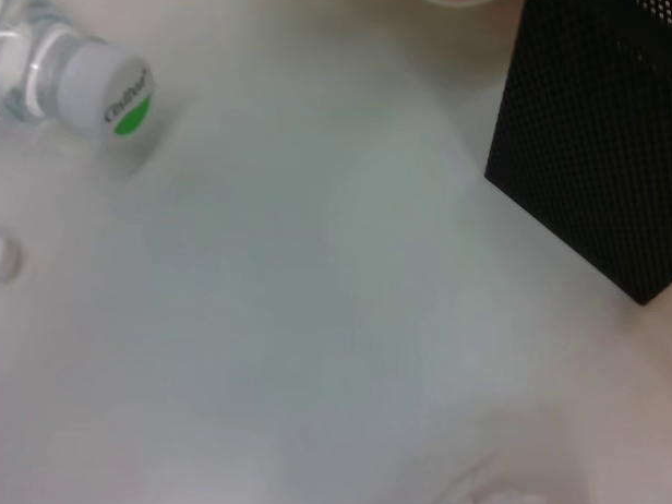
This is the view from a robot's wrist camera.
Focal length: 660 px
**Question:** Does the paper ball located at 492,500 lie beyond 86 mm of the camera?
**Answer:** Yes

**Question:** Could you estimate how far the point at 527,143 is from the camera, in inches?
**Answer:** Maybe 8.1 in.

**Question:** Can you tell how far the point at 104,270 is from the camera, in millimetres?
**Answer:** Around 249 mm.

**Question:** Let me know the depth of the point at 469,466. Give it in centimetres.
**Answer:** 21.1 cm, roughly.

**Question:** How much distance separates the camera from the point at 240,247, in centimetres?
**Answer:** Roughly 24.7 cm.

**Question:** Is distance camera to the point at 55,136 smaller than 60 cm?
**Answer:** Yes

